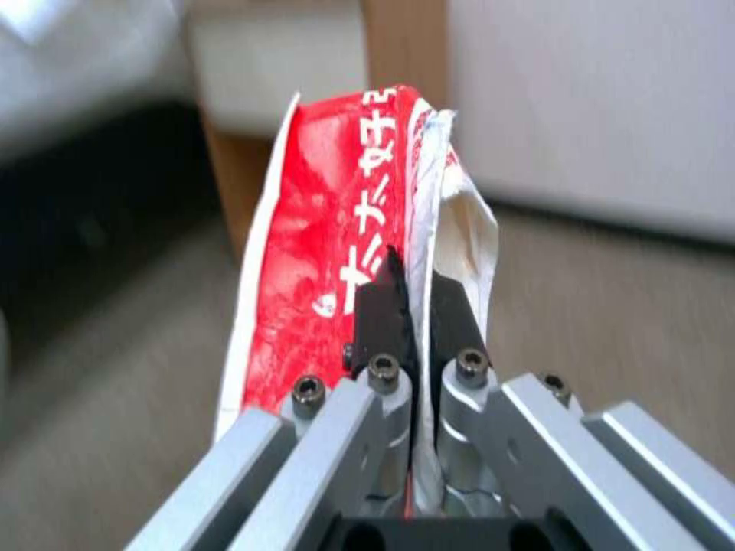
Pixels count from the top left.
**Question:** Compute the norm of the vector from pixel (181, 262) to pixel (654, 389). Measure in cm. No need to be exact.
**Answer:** 96cm

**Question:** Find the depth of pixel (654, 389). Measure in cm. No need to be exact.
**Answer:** 54cm

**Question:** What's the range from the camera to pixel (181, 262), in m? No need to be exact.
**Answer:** 0.90m

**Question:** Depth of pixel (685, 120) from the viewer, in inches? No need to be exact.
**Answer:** 26in

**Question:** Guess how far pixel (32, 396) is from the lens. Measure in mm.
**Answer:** 663mm

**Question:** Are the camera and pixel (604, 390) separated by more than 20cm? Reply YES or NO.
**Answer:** YES

